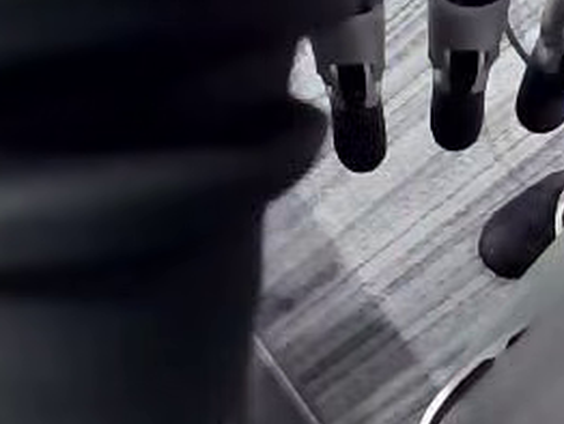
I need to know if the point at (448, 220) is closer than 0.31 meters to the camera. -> No.
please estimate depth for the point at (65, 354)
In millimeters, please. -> 58 millimeters from the camera.
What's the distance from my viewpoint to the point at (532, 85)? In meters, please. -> Around 0.156 meters.
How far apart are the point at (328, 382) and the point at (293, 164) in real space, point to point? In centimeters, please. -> roughly 60.6 centimeters
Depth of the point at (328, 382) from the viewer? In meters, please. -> 0.642 meters from the camera.
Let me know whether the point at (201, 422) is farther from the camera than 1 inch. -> Yes.
